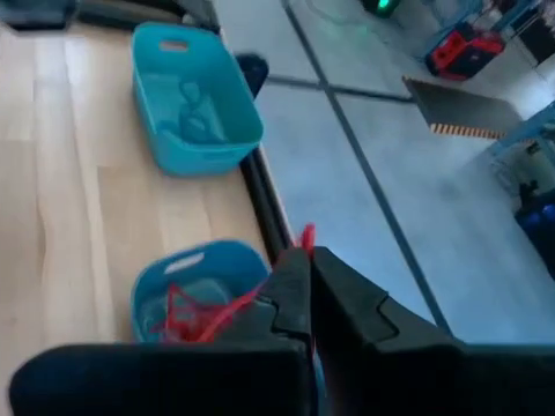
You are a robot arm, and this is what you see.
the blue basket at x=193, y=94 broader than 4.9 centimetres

Yes

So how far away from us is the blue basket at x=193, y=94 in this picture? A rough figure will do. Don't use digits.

Forty-three centimetres

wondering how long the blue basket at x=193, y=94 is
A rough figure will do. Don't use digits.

Sixteen centimetres

